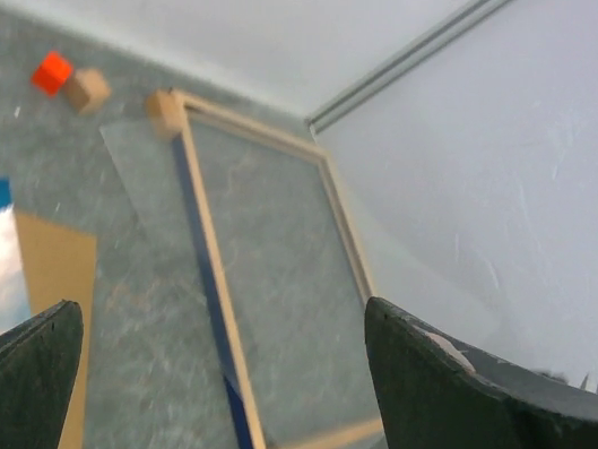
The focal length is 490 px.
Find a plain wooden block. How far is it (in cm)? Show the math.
Position in the image: (85, 91)
Edge pixels: (72, 105), (102, 75)
Size in pixels = √((102 − 72)² + (105 − 75)²) = 42 px
Real size ≈ 4.3 cm
Distance = focal length × real size / size in pixels = 490 × 4.3 / 42 = 50.2 cm
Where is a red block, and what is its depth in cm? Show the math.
Position in the image: (55, 69)
Edge pixels: (41, 89), (64, 58)
Size in pixels = √((64 − 41)² + (89 − 58)²) = 39 px
Real size ≈ 3.7 cm
Distance = focal length × real size / size in pixels = 490 × 3.7 / 39 = 46.5 cm
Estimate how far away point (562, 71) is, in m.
0.652
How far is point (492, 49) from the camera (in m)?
0.711
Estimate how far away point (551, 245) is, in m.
0.652
